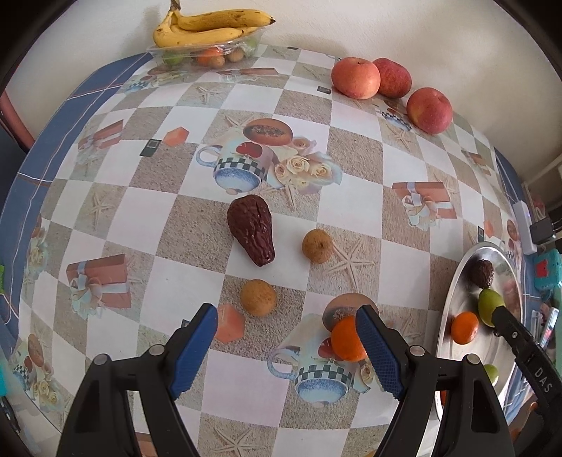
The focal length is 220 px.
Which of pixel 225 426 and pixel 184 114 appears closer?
pixel 225 426

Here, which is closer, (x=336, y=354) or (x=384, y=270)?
(x=336, y=354)

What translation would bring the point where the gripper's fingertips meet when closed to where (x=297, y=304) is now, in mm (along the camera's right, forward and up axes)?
(11, 40, -12)

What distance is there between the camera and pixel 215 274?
0.169 metres

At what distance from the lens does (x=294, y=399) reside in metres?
0.146

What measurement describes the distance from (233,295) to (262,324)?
0.109 ft

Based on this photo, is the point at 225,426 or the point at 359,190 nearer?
the point at 225,426

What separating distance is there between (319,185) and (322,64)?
28.2 cm

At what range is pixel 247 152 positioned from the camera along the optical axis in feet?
0.665

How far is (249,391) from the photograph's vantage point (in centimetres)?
14.5

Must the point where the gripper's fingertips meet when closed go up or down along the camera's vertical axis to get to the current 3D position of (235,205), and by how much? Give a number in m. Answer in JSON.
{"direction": "up", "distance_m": 0.066}

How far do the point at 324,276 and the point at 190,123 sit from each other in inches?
8.84

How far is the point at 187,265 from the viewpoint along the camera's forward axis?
0.550ft

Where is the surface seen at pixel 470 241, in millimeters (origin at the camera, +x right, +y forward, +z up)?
(250, 211, 8)

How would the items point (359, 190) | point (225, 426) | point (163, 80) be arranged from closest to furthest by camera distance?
point (225, 426) → point (359, 190) → point (163, 80)

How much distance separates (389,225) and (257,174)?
14.0 cm

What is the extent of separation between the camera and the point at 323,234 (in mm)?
166

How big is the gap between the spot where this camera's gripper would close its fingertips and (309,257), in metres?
0.050

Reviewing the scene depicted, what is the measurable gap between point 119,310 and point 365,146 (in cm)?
30.9

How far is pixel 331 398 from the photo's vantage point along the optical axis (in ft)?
0.489

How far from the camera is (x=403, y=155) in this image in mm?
224

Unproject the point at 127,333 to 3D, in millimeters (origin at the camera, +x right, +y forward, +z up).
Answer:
(-140, 143, -77)

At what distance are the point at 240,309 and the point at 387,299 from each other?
132 mm

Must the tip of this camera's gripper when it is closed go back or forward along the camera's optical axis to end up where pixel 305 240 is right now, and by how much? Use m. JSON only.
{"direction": "forward", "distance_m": 0.036}

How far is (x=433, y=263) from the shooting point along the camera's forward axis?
196 millimetres

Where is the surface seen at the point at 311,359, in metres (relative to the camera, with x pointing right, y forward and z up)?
(0.022, 0.158, -0.091)

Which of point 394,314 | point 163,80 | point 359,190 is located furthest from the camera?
point 163,80
